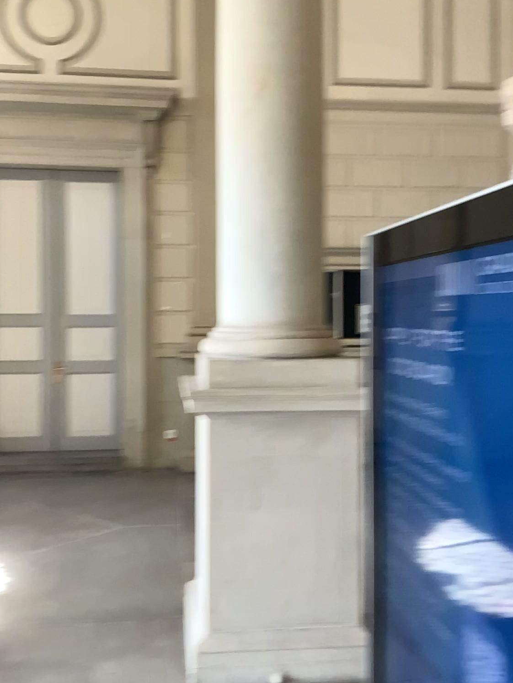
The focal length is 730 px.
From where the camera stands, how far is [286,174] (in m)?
3.41

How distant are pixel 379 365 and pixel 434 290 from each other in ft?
0.84

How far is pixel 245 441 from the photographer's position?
10.8ft

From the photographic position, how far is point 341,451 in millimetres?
3375

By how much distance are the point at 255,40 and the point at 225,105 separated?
13.1 inches

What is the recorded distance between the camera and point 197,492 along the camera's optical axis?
3297 millimetres

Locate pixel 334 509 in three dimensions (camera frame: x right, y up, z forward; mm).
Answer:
(357, -770, 3381)

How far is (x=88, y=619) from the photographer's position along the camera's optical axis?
3.98m

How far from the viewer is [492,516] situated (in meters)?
0.88

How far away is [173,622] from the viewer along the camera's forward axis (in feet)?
13.1

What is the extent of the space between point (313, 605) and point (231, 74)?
2471 mm

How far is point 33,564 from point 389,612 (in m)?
4.03

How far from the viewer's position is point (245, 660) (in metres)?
3.30

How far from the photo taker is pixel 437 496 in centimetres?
105

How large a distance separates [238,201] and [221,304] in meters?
0.49

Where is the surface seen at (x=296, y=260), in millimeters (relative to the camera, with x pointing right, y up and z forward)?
(191, 387, 3444)

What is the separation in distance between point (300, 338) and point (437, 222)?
96.2 inches

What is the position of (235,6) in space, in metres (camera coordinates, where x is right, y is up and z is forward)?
(-0.10, 1.57, 3.36)
